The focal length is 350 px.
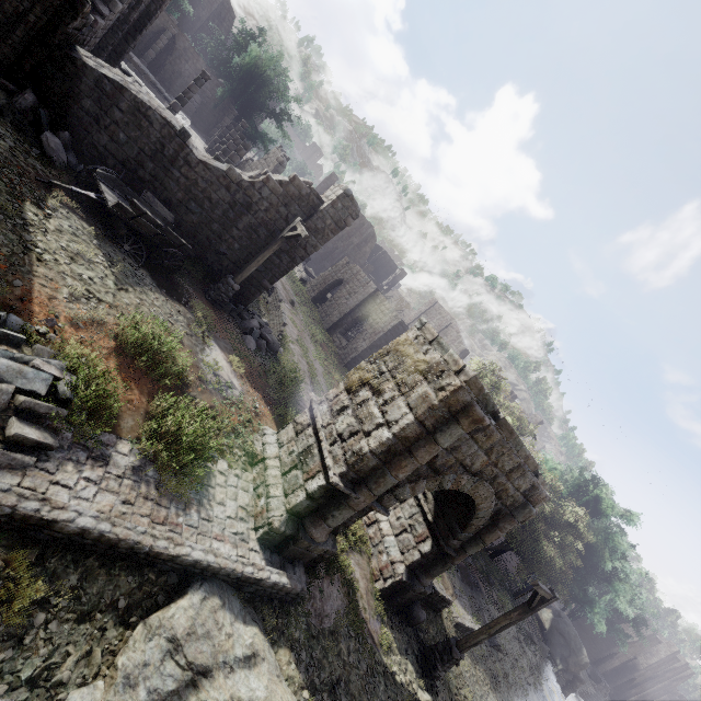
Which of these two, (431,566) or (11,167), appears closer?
(11,167)

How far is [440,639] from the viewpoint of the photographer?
13.8 m

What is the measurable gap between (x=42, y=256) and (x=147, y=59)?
33.3 m

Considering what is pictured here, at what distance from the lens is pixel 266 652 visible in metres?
6.86

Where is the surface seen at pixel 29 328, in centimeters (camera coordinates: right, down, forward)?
(-562, -39, 613)

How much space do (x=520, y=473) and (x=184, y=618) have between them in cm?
863

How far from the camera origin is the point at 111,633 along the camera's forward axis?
519 cm

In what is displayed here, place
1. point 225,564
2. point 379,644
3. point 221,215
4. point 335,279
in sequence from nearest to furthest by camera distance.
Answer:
point 225,564, point 379,644, point 221,215, point 335,279

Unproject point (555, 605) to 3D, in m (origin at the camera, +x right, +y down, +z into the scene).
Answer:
(35.19, 43.64, 60.06)

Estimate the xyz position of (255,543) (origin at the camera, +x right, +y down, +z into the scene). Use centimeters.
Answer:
(-211, 431, 782)

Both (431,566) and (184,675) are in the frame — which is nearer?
(184,675)

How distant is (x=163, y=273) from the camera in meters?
11.8

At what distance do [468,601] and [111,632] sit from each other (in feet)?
65.3

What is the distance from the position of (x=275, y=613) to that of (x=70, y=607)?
4193 mm

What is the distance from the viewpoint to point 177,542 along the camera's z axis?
6.20m

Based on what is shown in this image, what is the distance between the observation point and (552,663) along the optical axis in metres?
33.7

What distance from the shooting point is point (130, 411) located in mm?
7223

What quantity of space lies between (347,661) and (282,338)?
43.7ft

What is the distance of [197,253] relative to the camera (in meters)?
14.6

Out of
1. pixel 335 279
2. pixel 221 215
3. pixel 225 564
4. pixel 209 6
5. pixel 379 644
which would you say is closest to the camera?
pixel 225 564

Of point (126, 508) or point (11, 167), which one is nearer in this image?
point (126, 508)

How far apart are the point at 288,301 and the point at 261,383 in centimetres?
1425

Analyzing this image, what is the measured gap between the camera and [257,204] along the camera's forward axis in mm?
14125
